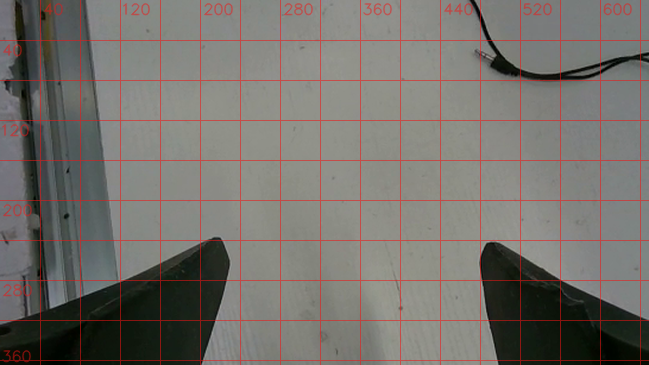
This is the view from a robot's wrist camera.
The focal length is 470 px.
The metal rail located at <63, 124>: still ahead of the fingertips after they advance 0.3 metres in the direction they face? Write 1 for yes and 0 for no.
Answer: 0
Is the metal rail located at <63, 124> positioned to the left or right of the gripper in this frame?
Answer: left
